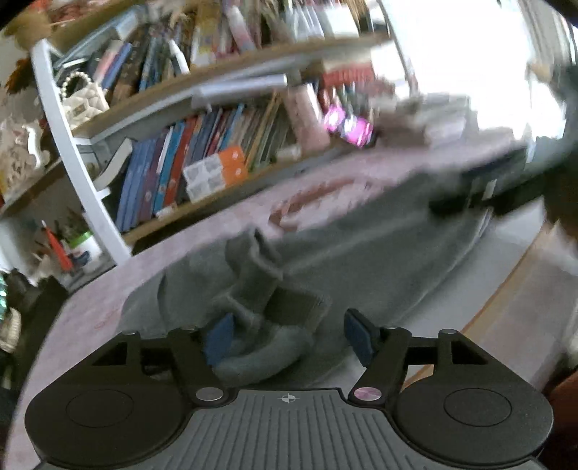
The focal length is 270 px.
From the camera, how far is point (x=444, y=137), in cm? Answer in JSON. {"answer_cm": 53.7}
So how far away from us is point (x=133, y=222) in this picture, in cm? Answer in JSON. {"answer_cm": 59.9}
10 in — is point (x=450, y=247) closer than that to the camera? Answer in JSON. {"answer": true}
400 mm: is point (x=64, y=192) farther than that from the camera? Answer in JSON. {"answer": true}
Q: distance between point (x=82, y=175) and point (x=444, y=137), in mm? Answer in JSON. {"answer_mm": 837}
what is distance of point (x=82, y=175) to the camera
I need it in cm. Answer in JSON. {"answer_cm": 43.9}
